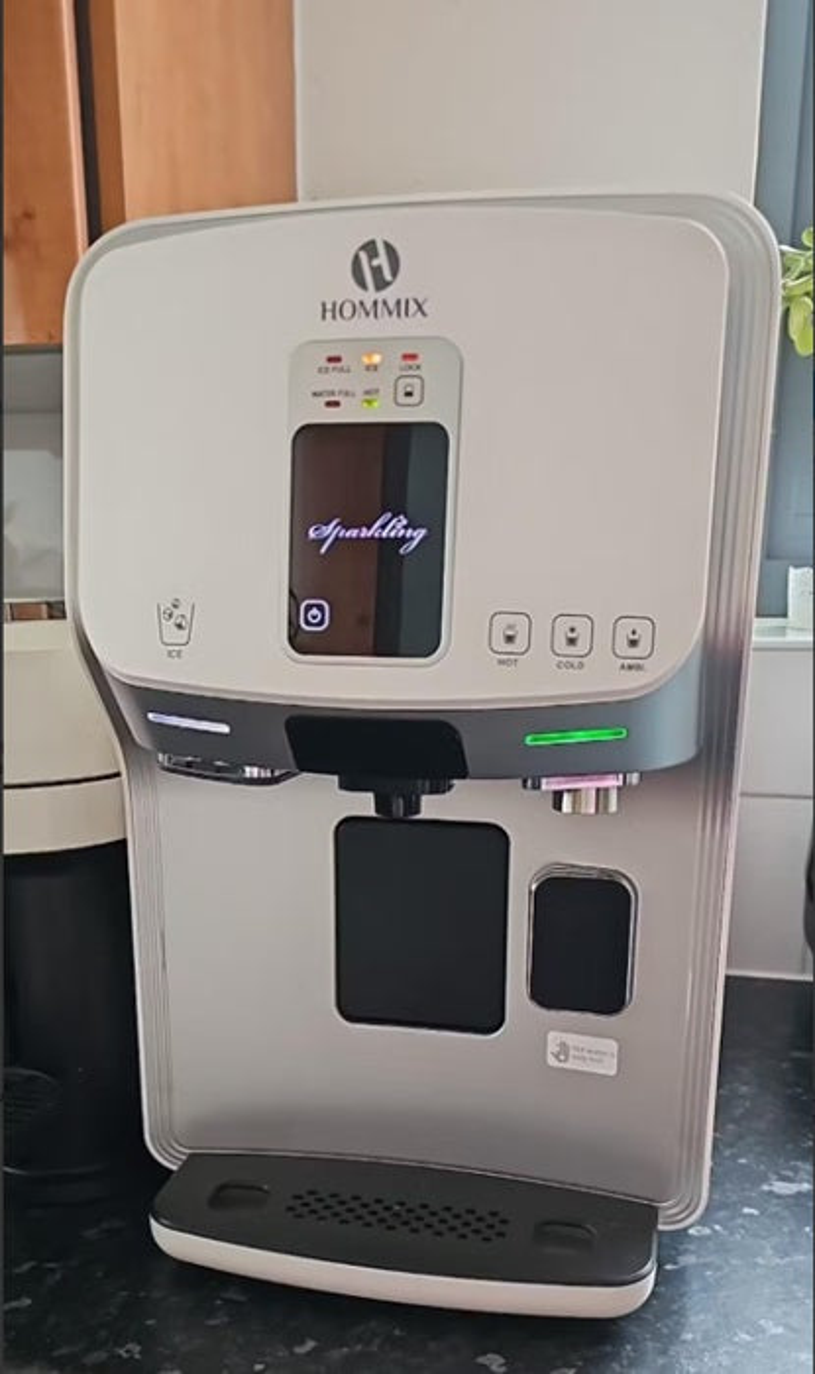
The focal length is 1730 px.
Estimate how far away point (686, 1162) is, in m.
0.82
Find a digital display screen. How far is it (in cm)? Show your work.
Position in the image: (368, 538)
Opposite edges: (362, 656), (374, 424)
Span in pixels = √((374 − 362)² + (656 − 424)²) = 232 px
True span ≈ 9.8 cm
Distance = focal length × true span / span in pixels = 1730 × 9.8 / 232 = 73.1 cm
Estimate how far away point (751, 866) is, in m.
1.12
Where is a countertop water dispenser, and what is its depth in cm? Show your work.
Position in the image: (429, 721)
Opposite edges: (421, 203), (429, 1302)
Span in pixels = √((429 − 421)² + (1302 − 203)²) = 1099 px
True span ≈ 48.1 cm
Distance = focal length × true span / span in pixels = 1730 × 48.1 / 1099 = 75.7 cm
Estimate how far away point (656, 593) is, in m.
0.71
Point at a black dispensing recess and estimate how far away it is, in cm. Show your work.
Position in the image: (421, 923)
Opposite edges: (409, 825), (436, 1029)
Span in pixels = √((436 − 409)² + (1029 − 825)²) = 206 px
True span ≈ 10.1 cm
Distance = focal length × true span / span in pixels = 1730 × 10.1 / 206 = 84.8 cm
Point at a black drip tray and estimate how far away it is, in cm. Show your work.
Position in the image: (409, 1217)
Opposite edges: (162, 1190), (652, 1245)
Span in pixels = √((652 − 162)² + (1245 − 1190)²) = 493 px
True span ≈ 23.4 cm
Distance = focal length × true span / span in pixels = 1730 × 23.4 / 493 = 82.1 cm
